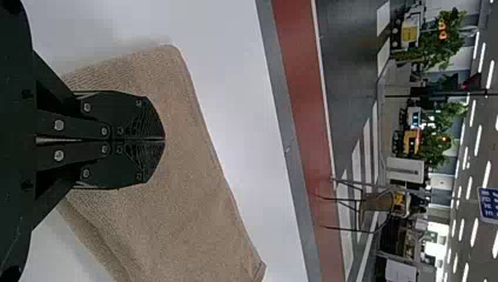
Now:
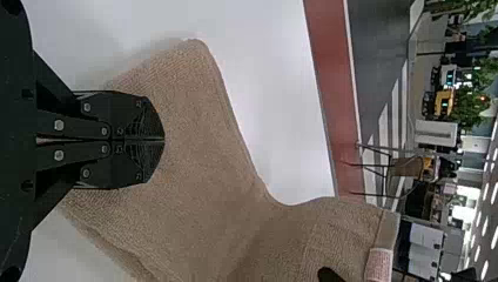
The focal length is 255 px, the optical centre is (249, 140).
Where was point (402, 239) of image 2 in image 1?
[377, 275]
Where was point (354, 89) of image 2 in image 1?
[327, 126]
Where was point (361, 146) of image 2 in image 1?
[334, 180]
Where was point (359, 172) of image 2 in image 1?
[334, 206]
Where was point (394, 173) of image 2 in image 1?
[365, 207]
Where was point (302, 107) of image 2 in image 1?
[260, 140]
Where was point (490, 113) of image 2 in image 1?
[451, 153]
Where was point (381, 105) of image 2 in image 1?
[353, 141]
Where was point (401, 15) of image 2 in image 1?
[369, 61]
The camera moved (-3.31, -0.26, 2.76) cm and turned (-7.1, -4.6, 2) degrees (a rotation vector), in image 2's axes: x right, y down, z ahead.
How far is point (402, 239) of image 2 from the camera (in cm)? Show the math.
Same point in image 1: (377, 275)
Lens distortion: small
Corrected for the turn = (377, 275) rotated by (7.1, 4.6, -2) degrees = (400, 237)
Parallax in x = 400 - 402 = -2 px, too small to triangulate
Estimated depth ≈ 753.6 cm
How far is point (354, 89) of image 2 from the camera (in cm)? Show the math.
Same point in image 1: (327, 126)
Lens distortion: small
Corrected for the turn = (327, 126) rotated by (7.1, 4.6, -2) degrees = (350, 90)
Parallax in x = 350 - 354 = -4 px, too small to triangulate
Estimated depth ≈ 316.9 cm
